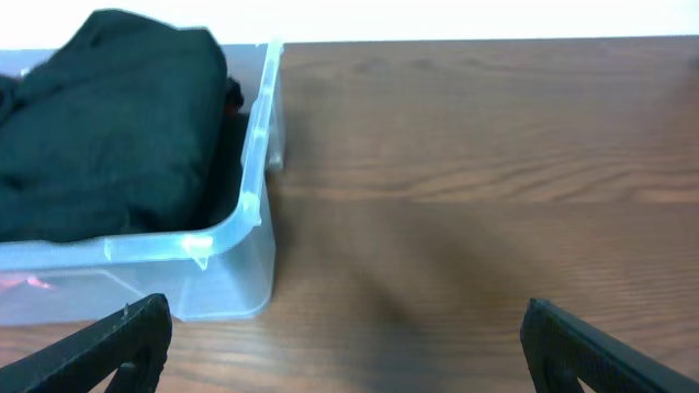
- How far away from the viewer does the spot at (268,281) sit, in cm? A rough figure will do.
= 29
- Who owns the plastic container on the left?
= I can't tell from the photo who owns it.
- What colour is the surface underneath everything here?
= It is brown, with a wood-grain pattern.
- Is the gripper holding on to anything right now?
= No, its two fingers are open with nothing between them.
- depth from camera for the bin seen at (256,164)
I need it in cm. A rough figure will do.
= 21
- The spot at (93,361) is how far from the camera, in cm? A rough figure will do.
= 7
